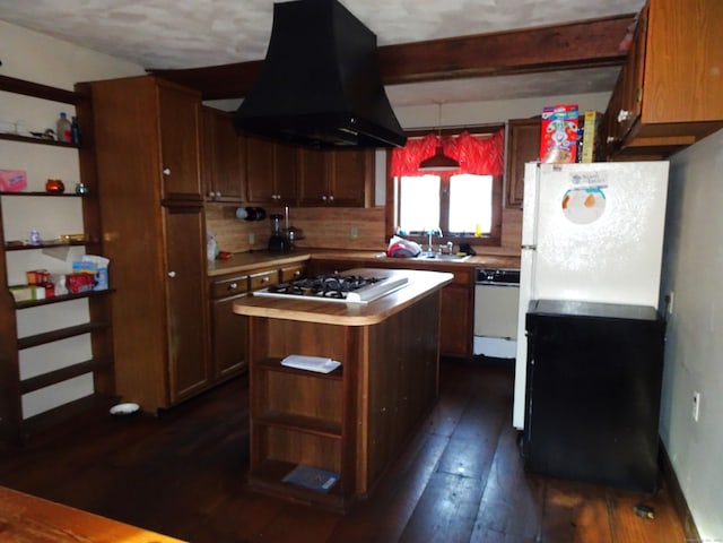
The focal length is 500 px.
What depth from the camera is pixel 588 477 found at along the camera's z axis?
8.13ft

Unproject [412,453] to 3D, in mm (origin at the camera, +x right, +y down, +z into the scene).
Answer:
(285, 1005, 2770)

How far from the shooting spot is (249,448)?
280 centimetres

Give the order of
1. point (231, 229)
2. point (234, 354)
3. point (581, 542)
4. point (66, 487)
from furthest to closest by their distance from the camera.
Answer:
point (231, 229) → point (234, 354) → point (66, 487) → point (581, 542)

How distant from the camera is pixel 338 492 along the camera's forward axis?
7.49 ft

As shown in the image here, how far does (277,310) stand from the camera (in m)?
2.18

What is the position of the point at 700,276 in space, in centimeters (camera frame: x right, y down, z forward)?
(149, 2, 219)

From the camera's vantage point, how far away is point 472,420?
3197 millimetres

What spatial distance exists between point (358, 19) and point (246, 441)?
2.43 m

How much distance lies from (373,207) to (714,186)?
133 inches

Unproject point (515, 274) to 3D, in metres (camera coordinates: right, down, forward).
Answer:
(1.28, 0.02, 4.14)

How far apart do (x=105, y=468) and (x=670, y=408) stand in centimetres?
293

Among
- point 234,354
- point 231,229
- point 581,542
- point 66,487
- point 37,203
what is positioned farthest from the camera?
point 231,229

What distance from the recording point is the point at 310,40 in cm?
255

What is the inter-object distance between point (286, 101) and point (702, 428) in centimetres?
235

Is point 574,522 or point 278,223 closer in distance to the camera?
point 574,522

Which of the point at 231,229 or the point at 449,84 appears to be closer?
the point at 449,84

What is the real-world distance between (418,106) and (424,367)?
2795mm

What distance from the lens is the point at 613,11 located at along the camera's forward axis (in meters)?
2.58

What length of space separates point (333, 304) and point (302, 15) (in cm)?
149

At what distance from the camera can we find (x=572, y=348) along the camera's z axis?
2453 mm

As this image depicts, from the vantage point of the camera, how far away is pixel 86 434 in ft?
9.70

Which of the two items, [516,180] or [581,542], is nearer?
[581,542]
